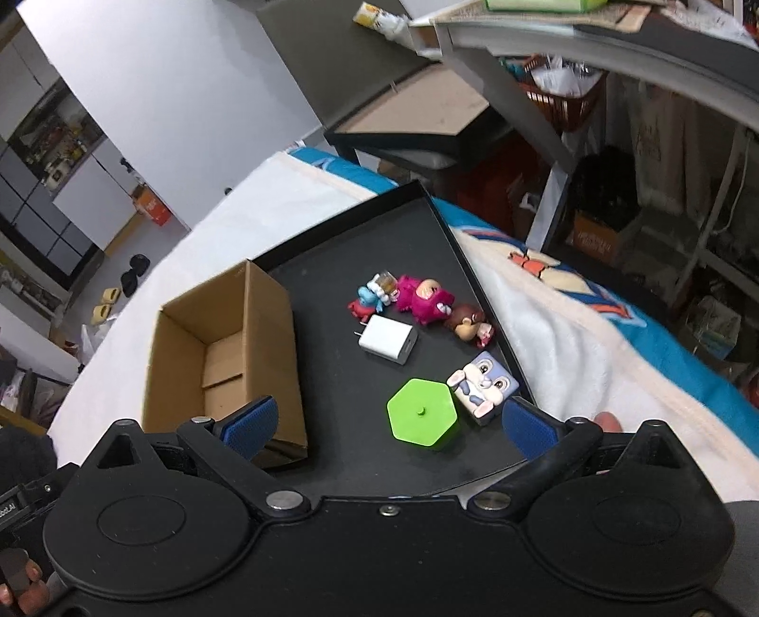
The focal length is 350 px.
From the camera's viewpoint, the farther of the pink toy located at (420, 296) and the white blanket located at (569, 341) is the pink toy.
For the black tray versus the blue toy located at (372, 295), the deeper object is the black tray.
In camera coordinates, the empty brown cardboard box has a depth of 42.8cm.
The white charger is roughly 5.3cm across.
